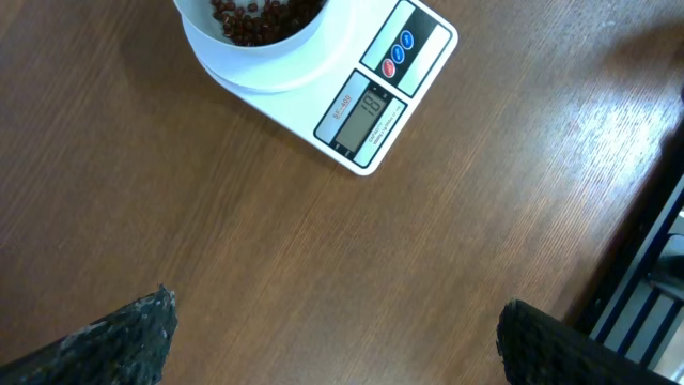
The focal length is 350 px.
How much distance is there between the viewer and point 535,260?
12.26 inches

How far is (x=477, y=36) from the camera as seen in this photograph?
313 mm

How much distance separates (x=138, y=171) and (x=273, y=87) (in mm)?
155

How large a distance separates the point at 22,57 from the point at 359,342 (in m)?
0.415

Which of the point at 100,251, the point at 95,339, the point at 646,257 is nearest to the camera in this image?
the point at 95,339

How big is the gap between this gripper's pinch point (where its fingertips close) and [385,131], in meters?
0.225

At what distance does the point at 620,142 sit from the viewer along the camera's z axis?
1.015 ft

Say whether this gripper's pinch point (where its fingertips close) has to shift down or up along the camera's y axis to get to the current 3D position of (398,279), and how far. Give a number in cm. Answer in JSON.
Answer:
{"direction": "down", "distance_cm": 4.5}

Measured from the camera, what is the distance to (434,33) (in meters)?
0.296

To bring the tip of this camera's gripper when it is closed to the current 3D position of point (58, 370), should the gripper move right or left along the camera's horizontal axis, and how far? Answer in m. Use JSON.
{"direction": "left", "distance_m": 0.047}

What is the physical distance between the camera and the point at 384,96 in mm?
297

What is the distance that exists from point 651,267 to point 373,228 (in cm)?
23.5

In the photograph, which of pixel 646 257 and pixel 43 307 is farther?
pixel 43 307

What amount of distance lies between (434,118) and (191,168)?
22.7 centimetres

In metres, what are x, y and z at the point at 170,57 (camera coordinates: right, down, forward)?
(-0.161, -0.127, 0.322)

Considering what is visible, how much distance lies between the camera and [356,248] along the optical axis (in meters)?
0.316

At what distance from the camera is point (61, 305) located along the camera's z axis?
1.062ft

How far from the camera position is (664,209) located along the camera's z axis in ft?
0.961

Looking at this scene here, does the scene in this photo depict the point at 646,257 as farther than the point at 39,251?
No

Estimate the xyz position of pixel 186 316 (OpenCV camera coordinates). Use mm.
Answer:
(-145, 114, 320)

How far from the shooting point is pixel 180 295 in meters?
0.320

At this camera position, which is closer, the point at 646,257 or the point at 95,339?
the point at 95,339

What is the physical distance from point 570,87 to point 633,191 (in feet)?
0.361

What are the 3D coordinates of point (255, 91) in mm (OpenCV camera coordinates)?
(-72, -84, 285)

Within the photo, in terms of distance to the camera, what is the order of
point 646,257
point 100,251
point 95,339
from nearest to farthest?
point 95,339 < point 646,257 < point 100,251

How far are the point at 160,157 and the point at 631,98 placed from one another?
43.3cm

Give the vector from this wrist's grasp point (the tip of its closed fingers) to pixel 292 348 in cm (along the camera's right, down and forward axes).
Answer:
(-4.5, 10.8, 22.2)
